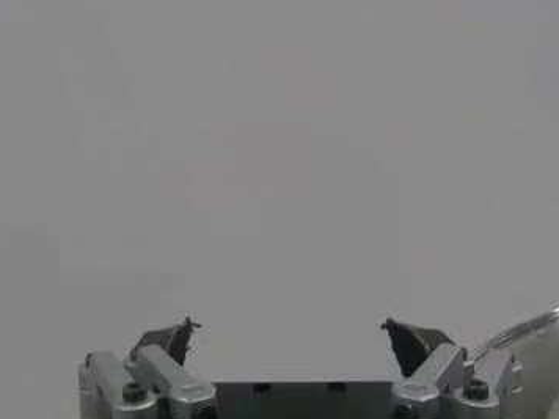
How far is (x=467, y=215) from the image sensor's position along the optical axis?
539mm

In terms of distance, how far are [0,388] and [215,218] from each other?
0.241 metres

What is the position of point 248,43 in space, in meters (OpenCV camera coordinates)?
(-0.030, -0.161, 0.502)

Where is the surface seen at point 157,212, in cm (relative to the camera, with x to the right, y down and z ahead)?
(-11.3, 0.3, 47.6)

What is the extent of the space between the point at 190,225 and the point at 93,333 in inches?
5.16

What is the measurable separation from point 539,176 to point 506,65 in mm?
124

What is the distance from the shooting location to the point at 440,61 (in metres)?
0.544

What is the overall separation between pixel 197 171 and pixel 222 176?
0.024 m

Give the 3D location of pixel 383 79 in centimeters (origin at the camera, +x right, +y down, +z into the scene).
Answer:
(10.6, -13.2, 53.0)

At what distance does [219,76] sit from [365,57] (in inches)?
5.94

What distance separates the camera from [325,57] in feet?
1.700

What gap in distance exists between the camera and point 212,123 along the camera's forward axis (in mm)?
490

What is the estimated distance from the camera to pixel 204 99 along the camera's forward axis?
490 millimetres

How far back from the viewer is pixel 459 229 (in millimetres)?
536

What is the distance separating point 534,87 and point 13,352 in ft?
1.920

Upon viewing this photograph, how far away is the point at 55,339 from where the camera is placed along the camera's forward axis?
0.453 meters

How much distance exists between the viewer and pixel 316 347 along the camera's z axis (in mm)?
500

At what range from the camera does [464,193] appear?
1.772 ft
